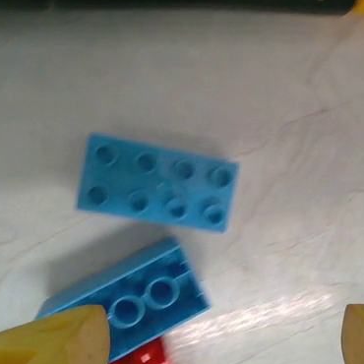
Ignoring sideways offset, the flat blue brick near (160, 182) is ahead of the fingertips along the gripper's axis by 76 millimeters.
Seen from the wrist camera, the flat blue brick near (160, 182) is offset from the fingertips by 26 millimeters left.
